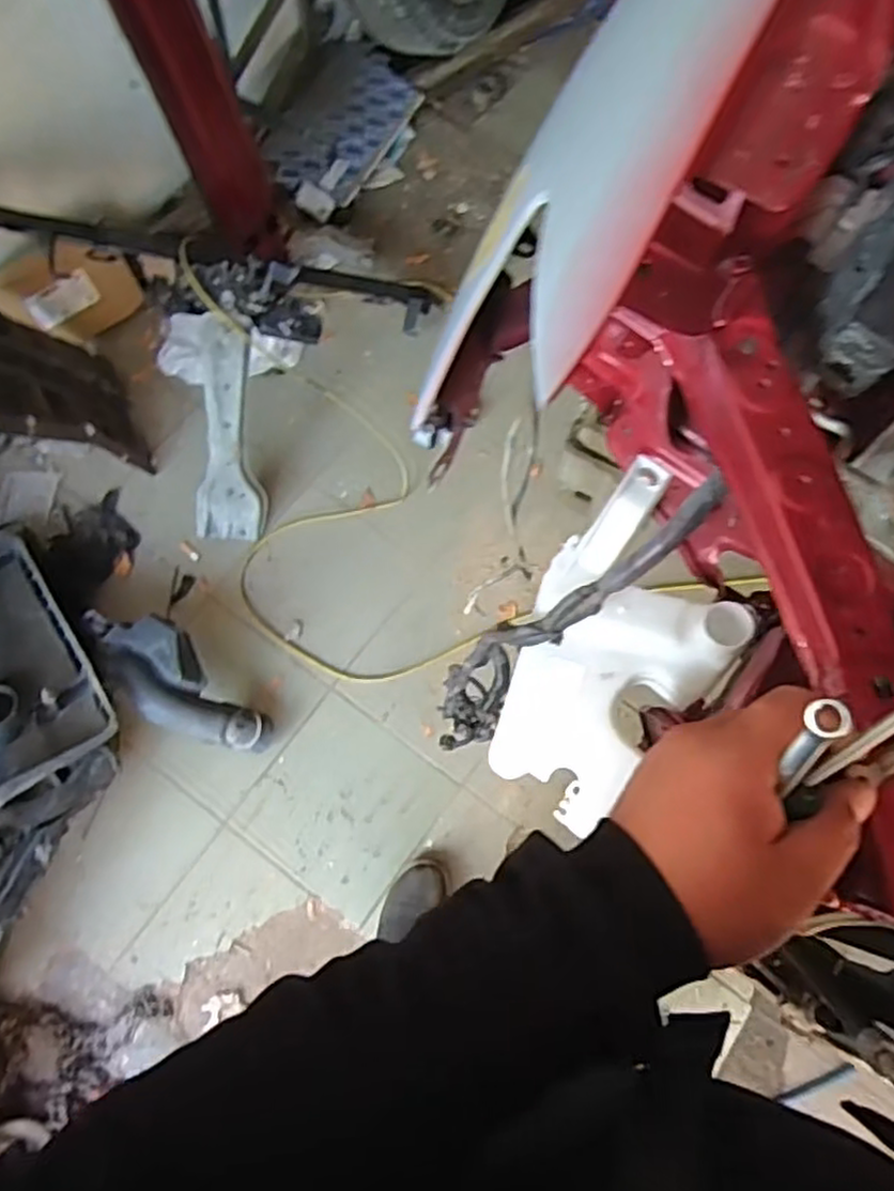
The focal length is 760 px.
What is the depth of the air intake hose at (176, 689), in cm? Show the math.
Endpoints: (95, 611), (228, 748)
Actual size ≈ 34.5 cm
Size in the image = sqrt((228 - 95)^2 + (748 - 611)^2) = 191 px
Depth = focal length * actual size / size in the image = 760 * 34.5 / 191 = 137.3 cm
